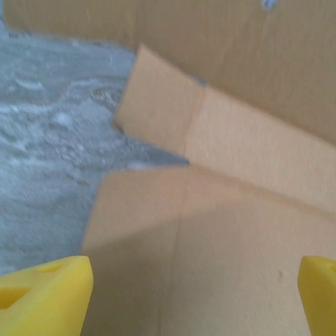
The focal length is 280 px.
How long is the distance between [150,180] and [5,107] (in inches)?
9.88

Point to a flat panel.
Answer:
(257, 210)

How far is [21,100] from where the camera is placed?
32.9 cm

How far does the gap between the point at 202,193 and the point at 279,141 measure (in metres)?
0.067

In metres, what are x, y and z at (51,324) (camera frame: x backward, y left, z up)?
(-0.072, 0.029, -0.040)

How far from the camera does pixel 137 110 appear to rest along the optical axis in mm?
147

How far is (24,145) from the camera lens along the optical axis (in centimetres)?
29.2

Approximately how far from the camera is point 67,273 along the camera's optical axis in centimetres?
8.0

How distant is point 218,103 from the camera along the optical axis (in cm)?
16.6

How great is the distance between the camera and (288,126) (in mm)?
181

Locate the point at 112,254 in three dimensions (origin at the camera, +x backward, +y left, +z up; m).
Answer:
(-0.131, 0.026, -0.041)

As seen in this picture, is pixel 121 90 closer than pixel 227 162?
No

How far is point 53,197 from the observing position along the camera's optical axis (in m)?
0.264

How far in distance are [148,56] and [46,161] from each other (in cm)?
18.9

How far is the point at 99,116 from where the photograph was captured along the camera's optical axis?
1.100 ft

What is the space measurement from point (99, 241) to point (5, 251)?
14.3cm

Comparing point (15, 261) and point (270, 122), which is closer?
point (270, 122)
